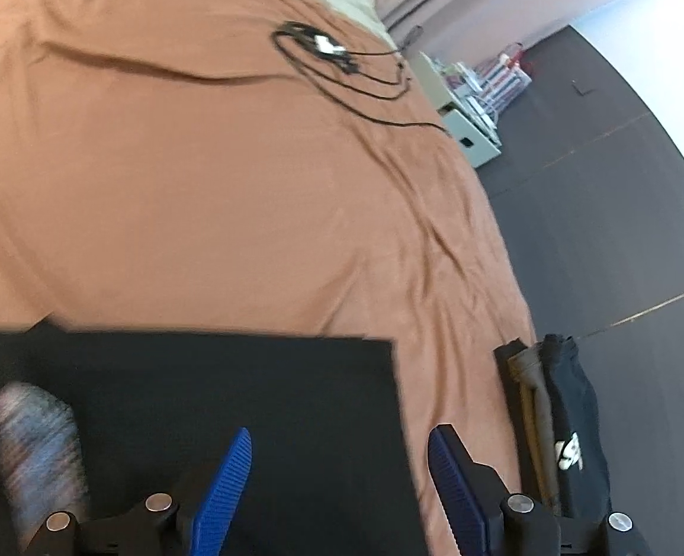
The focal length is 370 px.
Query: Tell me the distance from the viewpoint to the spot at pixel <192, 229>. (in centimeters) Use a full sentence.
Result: The range from the camera to the spot at pixel <192, 229> is 22.7 cm.
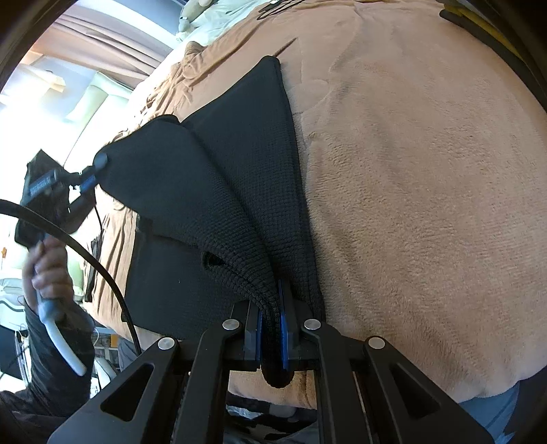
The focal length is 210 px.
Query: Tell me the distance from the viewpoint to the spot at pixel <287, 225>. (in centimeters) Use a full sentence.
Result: The range from the camera to the spot at pixel <287, 225> is 13.6 cm.
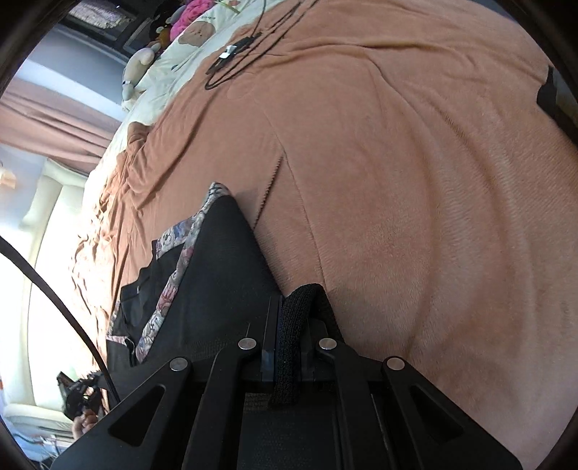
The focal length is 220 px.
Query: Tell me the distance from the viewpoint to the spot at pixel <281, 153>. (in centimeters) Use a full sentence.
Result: The range from the camera to the spot at pixel <281, 153> is 20.0 cm.
